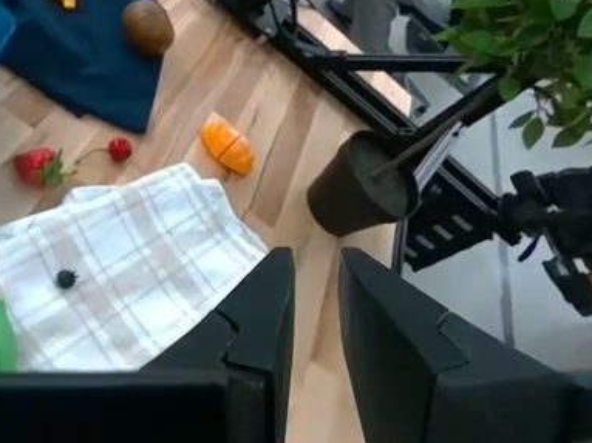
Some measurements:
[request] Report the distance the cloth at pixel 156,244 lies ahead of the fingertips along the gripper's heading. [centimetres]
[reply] 31.7 centimeters
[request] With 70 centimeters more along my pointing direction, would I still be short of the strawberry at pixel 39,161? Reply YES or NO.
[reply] NO
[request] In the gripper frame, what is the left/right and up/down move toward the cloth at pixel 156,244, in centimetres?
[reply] 12.3 centimeters to the left; 15.1 centimeters down
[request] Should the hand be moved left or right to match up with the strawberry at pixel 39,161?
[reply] left
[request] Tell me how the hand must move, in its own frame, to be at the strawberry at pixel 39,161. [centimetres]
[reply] 21.2 centimeters to the left; 6.8 centimeters down; 30.4 centimeters forward
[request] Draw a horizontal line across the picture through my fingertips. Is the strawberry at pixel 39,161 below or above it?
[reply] above
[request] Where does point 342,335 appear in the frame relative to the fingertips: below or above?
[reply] below
